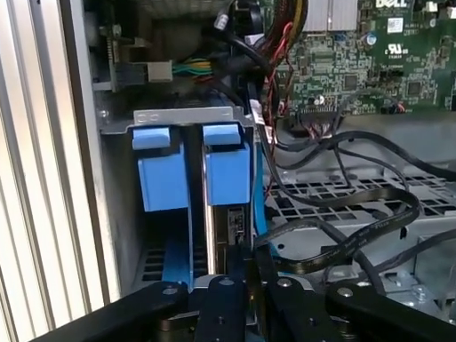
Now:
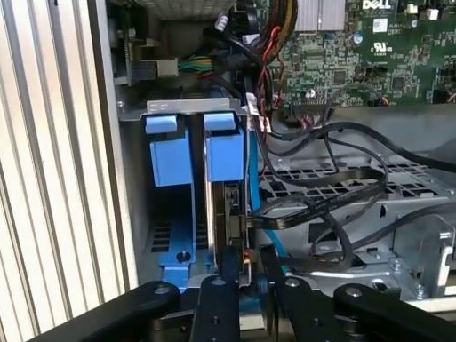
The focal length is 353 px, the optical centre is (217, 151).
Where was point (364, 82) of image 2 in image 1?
[378, 87]
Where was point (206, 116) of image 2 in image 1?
[206, 128]
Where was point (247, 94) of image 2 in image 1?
[251, 101]
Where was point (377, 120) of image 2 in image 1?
[391, 129]
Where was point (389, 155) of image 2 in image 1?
[404, 166]
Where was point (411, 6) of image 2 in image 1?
[430, 4]
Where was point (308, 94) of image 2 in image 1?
[317, 101]
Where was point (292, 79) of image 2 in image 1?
[299, 84]
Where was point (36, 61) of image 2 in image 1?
[17, 65]
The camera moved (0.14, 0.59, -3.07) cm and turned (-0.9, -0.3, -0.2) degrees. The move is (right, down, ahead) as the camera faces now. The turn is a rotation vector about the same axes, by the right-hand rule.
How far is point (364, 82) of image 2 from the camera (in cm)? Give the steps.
Same point in image 1: (378, 87)
Lens distortion: small
With the camera's turn undone = (378, 87) rotated by (0.9, 0.3, 0.2) degrees = (381, 82)
Parallax in x = 381 - 364 = 17 px
Pixels from centre = 381 - 217 = 164 px
Depth = (focal length * move right - pixels from centre * move ahead) / parallax = (353 * 0.14 - 164 * (-3.07)) / 17 = (49.42 - (-503.48)) / 17 = 552.9 / 17 = 32.5 cm
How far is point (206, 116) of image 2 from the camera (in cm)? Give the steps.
Same point in image 1: (206, 128)
Lens distortion: small
With the camera's turn undone = (206, 128) rotated by (0.9, 0.3, 0.2) degrees = (208, 122)
Parallax in y = 122 - 116 = 6 px, too small to triangulate
Estimated depth: about 18.8 cm
